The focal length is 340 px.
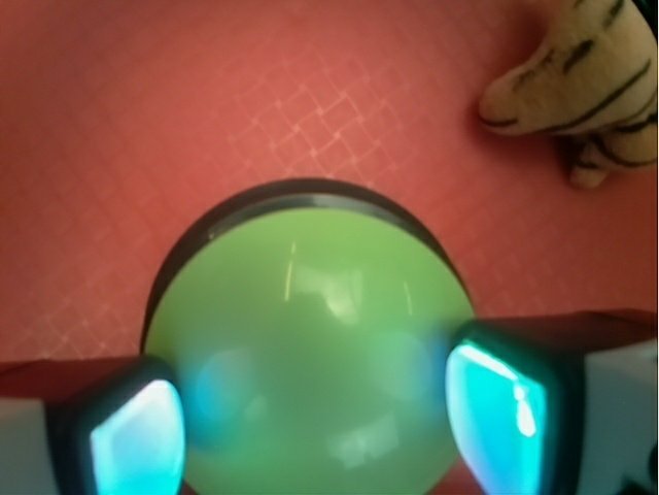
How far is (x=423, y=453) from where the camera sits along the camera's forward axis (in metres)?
0.070

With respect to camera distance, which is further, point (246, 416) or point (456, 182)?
point (456, 182)

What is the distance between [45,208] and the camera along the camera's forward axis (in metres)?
0.091

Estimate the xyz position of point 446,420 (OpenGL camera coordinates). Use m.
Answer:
(0.028, -0.036, -0.070)

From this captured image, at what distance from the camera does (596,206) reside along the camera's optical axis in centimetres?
10.4

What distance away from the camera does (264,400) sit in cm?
6.6

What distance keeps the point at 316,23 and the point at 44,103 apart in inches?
3.18

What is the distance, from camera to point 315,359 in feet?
0.215

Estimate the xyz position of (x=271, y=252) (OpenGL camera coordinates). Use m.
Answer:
(-0.008, 0.000, -0.064)

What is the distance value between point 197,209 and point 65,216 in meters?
0.038

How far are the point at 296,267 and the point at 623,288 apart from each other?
118mm

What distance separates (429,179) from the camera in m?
0.099

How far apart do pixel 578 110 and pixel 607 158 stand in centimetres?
2.5

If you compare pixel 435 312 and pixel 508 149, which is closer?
pixel 435 312

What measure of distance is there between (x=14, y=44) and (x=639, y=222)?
0.208 m

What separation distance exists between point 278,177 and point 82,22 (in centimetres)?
7.3

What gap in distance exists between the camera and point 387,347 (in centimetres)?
6.7

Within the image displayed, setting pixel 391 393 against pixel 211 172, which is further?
pixel 211 172

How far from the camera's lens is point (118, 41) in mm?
90

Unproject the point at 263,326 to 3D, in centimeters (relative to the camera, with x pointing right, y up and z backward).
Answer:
(-1.0, -1.4, -6.5)

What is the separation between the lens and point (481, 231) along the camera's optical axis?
0.101 metres
